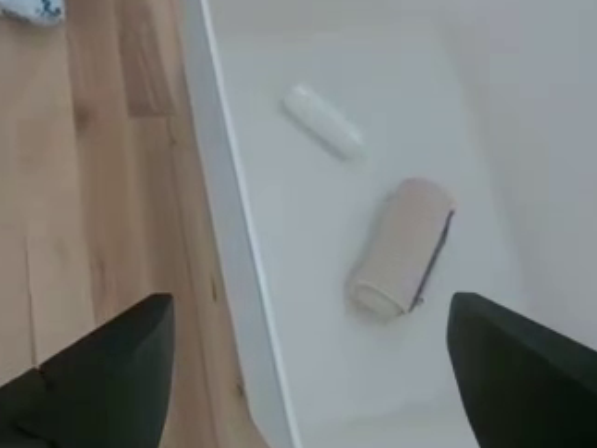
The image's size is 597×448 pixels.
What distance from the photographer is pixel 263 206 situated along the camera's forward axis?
50.2cm

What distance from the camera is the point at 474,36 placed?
0.535 metres

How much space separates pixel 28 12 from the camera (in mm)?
470

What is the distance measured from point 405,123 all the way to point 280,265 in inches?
7.06

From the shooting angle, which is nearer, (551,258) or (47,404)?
(47,404)

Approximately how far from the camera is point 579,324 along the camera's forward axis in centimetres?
47.6

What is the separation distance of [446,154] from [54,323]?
14.30 inches

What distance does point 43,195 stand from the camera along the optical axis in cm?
46.1

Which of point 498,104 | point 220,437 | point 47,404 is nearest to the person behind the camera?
point 47,404

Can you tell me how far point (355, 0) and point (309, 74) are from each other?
2.93 inches

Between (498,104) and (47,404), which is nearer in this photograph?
(47,404)

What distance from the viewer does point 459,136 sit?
0.562 m

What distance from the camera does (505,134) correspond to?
517 mm

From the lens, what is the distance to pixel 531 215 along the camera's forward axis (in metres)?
0.507

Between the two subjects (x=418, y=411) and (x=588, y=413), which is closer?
(x=588, y=413)

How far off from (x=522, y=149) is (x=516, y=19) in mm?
102

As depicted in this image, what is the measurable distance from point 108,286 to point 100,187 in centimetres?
8.0

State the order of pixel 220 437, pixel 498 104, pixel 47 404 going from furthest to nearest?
pixel 498 104
pixel 220 437
pixel 47 404

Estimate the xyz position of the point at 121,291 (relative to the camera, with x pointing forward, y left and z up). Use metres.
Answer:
(0.457, 0.138, -0.052)

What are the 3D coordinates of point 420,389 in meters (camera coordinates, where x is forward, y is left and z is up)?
(0.490, -0.096, -0.132)

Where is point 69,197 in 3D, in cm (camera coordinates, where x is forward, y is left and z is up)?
(46.6, 18.3, 2.1)

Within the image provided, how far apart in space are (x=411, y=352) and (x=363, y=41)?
0.930 feet

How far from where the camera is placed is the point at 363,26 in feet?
1.811
